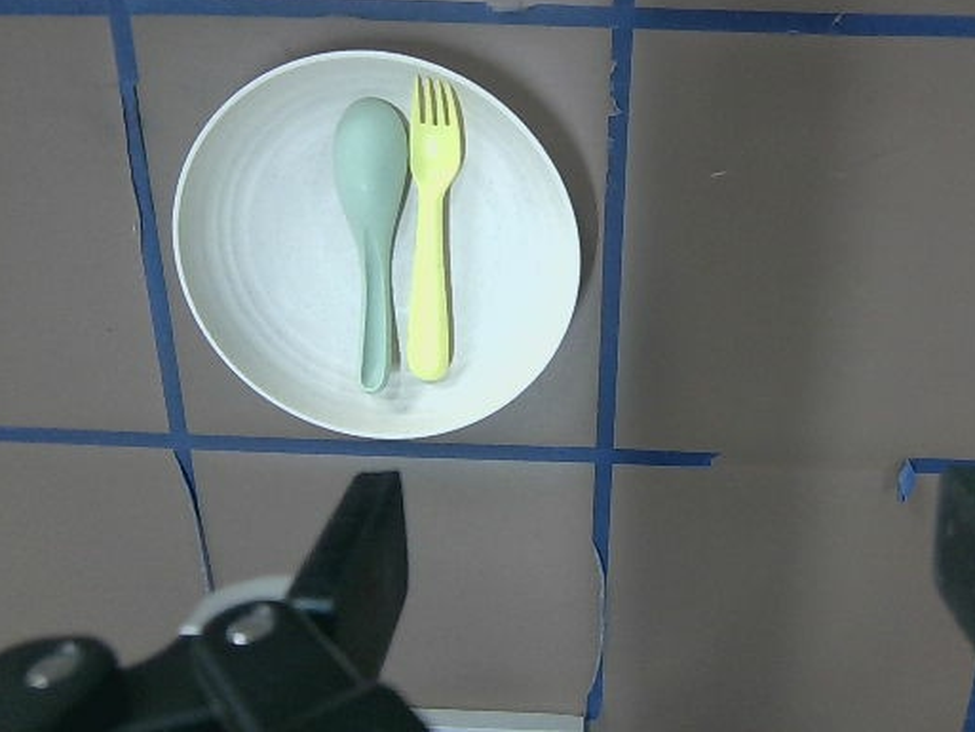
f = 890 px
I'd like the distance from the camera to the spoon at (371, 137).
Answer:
0.418 metres
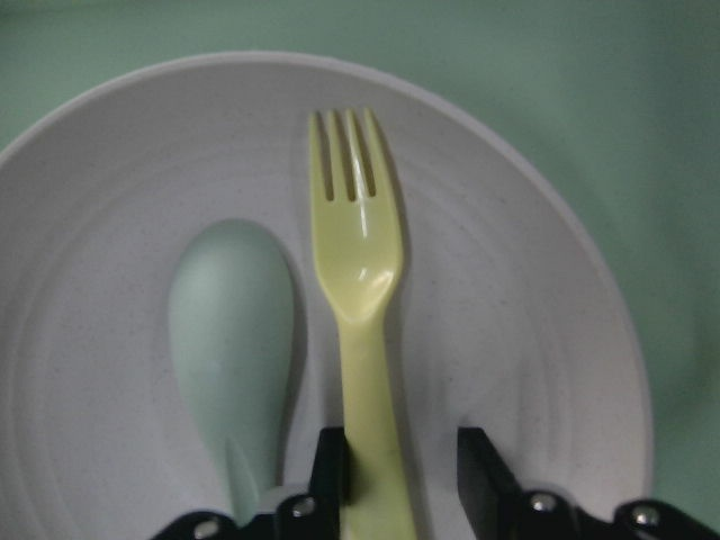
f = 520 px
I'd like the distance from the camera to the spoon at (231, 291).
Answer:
0.144 metres
